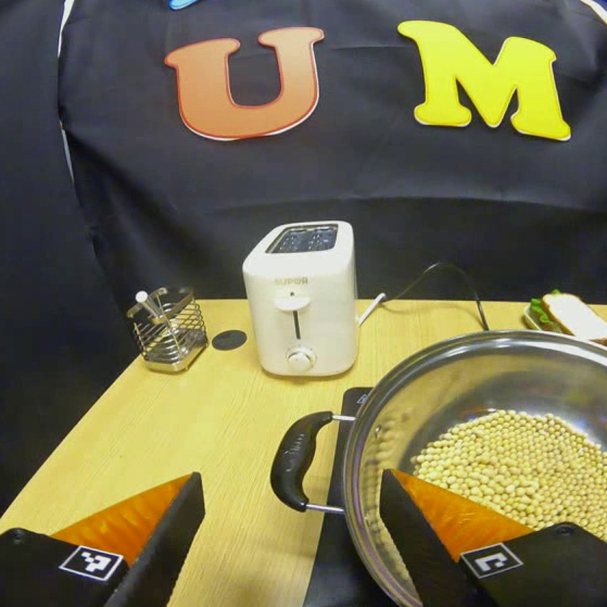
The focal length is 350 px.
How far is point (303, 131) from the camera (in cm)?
53.8
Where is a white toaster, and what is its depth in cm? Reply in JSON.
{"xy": [298, 266], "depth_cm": 34.7}
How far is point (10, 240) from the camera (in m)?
0.476
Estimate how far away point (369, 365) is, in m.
0.441
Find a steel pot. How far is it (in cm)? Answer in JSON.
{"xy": [540, 372], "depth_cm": 23.7}
